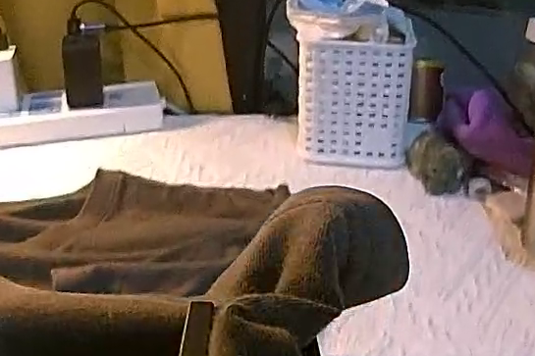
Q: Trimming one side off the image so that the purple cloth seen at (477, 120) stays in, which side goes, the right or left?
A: left
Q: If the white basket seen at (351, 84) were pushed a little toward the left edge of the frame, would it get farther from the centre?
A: no
